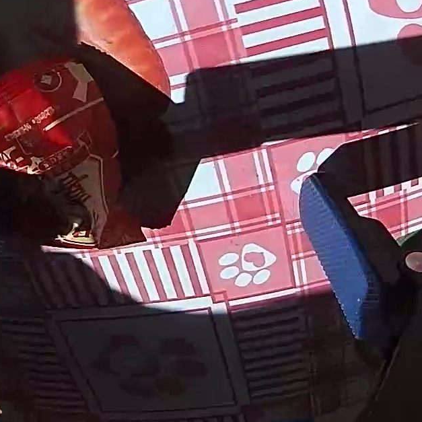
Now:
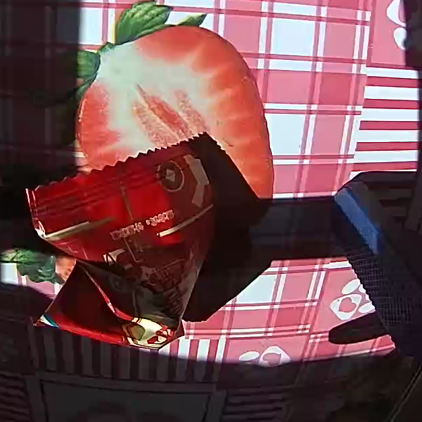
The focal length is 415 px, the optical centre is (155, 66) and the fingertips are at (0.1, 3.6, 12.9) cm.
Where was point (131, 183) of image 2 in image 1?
[12, 92]
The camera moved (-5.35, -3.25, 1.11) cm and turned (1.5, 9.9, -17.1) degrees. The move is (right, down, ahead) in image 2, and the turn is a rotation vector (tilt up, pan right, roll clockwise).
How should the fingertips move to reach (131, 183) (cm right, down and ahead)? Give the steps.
Same point in image 1: (12, 92)
Lens distortion: small
Without the rotation = (12, 92) rotated by (-1.5, -9.9, 17.1) degrees = (-76, 47)
Shift in x = -76 − 131 = -207 px
Pixels from centre = -76 − 155 = -231 px
Depth = (focal length × move right − pixels from centre × move ahead) / shift = (415 × (-5.35) − (-231) × 1.11) / (-207) = (-2220.25 − (-256.41)) / (-207) = -1963.84 / (-207) = 9.5 cm
Right of the camera = (x − centre x) × depth / focal length = (131 − 155) × 9.5 / 415 = -0.5 cm
Down from the camera = (y − centre y) × depth / focal length = (183 − 66) × 9.5 / 415 = 2.7 cm
From the fingertips = (right, down, depth) − fingertips = (-0.5, 2.7, 9.5) − (0.1, 3.6, 12.9) = (-0.6, -0.9, -3.4) cm
If I closed now, would that point be between the fingertips? maybe
